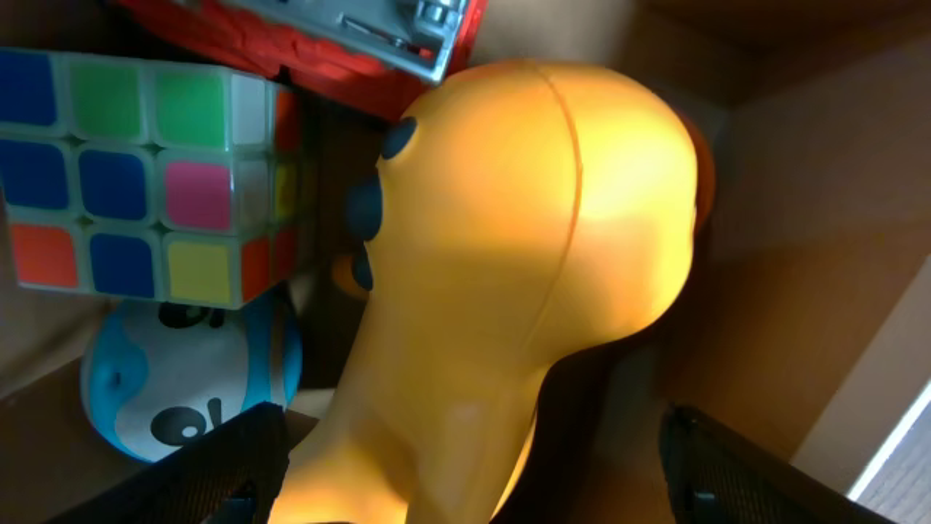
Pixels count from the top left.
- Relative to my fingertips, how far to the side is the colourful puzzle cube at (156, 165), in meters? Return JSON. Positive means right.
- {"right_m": -0.067}
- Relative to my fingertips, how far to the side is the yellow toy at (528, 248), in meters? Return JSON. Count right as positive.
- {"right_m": 0.011}
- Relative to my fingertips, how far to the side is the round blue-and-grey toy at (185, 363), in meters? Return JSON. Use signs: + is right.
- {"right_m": -0.072}
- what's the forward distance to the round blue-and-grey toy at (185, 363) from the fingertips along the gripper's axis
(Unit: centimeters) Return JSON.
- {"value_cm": 2.7}
